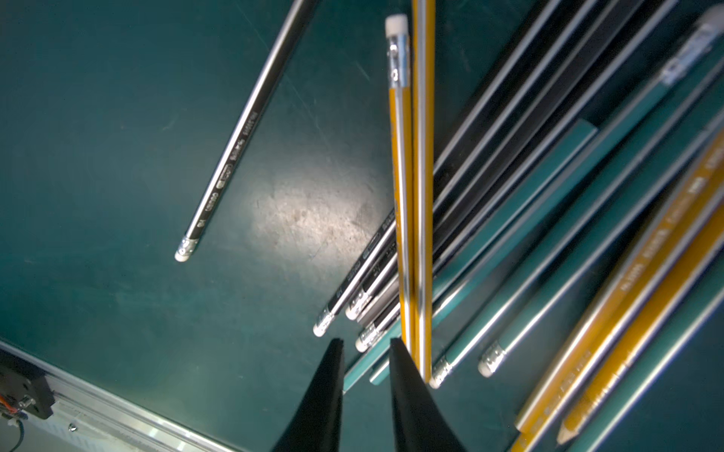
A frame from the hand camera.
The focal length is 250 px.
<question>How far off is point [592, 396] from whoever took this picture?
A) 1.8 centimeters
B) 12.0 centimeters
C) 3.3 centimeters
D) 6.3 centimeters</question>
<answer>B</answer>
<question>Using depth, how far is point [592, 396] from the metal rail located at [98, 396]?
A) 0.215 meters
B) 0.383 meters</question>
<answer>B</answer>
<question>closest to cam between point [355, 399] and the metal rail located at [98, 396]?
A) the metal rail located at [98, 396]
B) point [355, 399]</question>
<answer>B</answer>
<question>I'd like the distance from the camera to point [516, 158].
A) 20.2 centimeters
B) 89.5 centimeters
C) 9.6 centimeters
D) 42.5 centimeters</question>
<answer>C</answer>
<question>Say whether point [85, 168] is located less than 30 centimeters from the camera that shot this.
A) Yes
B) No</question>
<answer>A</answer>
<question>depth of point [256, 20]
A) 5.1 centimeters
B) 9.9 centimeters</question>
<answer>B</answer>
